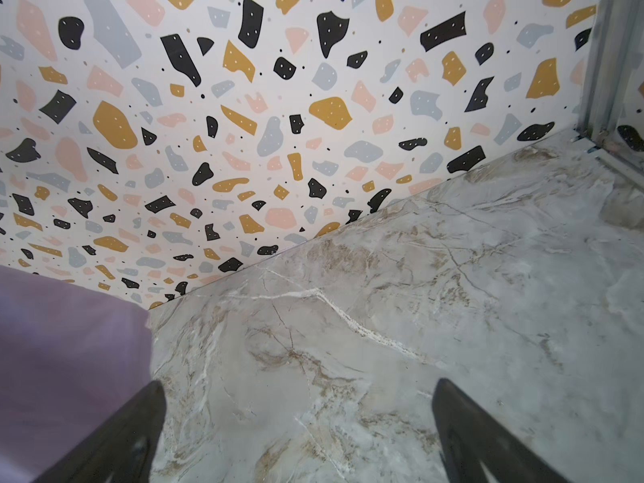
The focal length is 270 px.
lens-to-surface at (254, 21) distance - 0.31 metres
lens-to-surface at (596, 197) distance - 0.35 metres
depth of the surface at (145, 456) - 0.08 metres
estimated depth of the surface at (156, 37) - 0.31 metres
